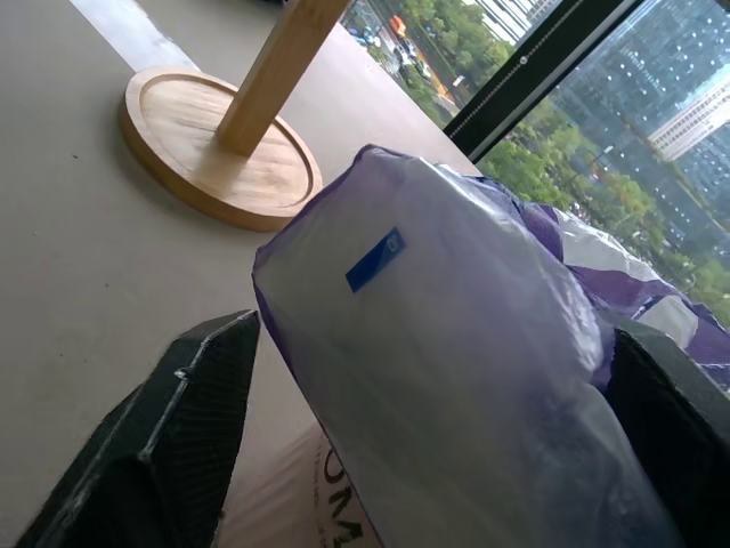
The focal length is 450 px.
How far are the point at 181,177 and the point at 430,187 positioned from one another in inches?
7.42

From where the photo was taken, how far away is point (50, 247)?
0.572ft

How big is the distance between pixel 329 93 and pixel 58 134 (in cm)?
29.1

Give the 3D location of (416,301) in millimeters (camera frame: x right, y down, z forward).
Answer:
(10, 5, 74)

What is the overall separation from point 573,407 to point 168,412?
0.056m

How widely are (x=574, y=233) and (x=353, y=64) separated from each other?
1.697 feet

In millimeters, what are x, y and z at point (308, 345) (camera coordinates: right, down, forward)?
(-10, 14, 89)

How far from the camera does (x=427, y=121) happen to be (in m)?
0.596

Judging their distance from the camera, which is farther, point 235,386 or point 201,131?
point 201,131

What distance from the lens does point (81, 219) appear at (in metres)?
0.192

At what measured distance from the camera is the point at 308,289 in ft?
0.293

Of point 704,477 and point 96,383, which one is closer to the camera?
point 704,477

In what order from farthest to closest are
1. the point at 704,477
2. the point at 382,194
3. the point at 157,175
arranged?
the point at 157,175, the point at 382,194, the point at 704,477

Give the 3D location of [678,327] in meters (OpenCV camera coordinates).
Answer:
(0.081, 0.014, 0.113)

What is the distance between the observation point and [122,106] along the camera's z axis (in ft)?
0.794

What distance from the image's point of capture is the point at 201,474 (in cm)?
7.1

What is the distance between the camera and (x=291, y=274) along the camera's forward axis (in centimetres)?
9.2

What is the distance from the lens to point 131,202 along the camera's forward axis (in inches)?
8.49

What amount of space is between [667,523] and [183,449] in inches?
2.71

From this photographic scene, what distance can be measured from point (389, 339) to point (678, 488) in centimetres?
4.7

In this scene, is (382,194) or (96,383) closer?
(382,194)

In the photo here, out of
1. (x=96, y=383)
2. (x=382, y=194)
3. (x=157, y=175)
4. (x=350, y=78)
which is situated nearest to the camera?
(x=382, y=194)

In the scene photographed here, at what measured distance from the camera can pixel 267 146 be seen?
0.981 ft
